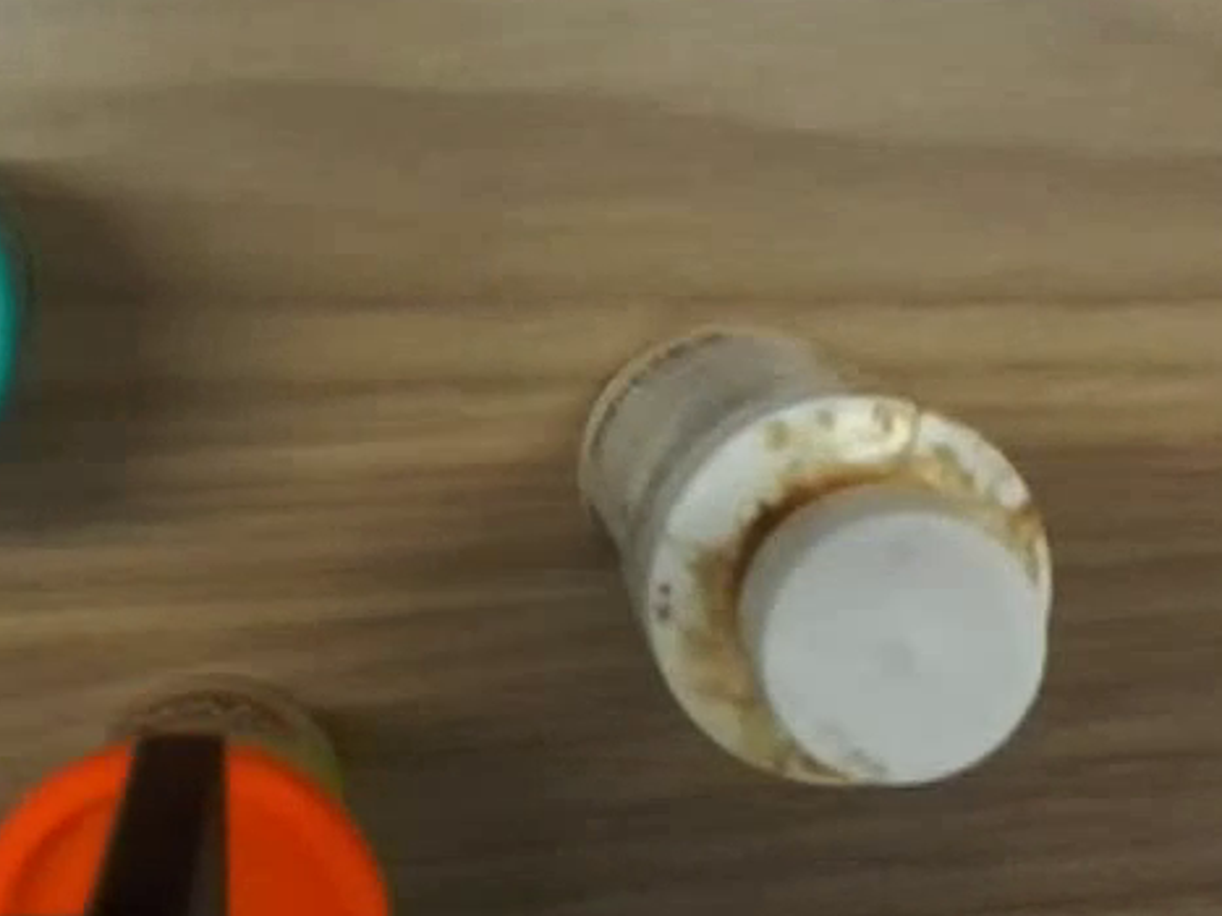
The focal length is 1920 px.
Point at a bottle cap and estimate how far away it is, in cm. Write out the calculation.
Pixel: (893, 613)
Opposite edges: (781, 524), (1000, 742)
Size in pixels = √((1000 − 781)² + (742 − 524)²) = 309 px
True size ≈ 2.9 cm
Depth = focal length × true size / size in pixels = 1920 × 2.9 / 309 = 18.0 cm
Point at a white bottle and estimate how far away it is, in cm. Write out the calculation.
Pixel: (825, 522)
Opposite edges: (648, 630), (1014, 469)
Size in pixels = √((1014 − 648)² + (630 − 469)²) = 400 px
True size ≈ 4.0 cm
Depth = focal length × true size / size in pixels = 1920 × 4.0 / 400 = 19.2 cm
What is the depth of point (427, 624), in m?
0.277
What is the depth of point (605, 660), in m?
0.278
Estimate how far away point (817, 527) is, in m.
0.180
